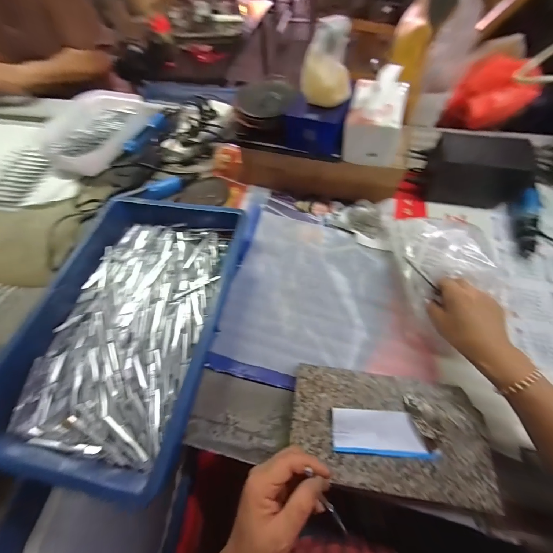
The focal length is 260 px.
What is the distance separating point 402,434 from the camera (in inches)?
12.89

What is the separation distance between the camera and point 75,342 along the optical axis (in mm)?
418

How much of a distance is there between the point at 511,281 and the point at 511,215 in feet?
0.496

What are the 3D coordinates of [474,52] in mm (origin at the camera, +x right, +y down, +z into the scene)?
(623, -704, 803)

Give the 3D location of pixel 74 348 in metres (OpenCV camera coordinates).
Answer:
(-0.324, 0.116, 0.410)

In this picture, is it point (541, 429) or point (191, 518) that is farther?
point (191, 518)

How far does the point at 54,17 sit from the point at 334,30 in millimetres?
1111

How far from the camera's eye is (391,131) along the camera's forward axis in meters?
0.416

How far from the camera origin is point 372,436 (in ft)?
1.078

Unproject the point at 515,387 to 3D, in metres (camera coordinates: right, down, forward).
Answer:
(0.270, 0.126, 0.289)

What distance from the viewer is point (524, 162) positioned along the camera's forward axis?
50.5cm

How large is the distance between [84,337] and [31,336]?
6.7cm

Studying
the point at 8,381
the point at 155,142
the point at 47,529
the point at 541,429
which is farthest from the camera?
the point at 155,142

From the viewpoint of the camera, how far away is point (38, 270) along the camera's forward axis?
526 millimetres

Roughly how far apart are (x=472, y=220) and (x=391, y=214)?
173 mm

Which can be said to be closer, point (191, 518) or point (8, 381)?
point (8, 381)

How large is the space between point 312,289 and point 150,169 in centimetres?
47.8

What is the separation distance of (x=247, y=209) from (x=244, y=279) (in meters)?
0.176

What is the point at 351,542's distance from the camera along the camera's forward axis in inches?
14.85

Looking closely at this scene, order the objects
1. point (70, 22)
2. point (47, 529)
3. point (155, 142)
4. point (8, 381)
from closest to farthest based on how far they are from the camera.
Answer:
point (8, 381) → point (47, 529) → point (155, 142) → point (70, 22)

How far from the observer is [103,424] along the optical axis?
35.6 cm

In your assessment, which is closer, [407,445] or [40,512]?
[407,445]

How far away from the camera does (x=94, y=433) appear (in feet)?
1.160
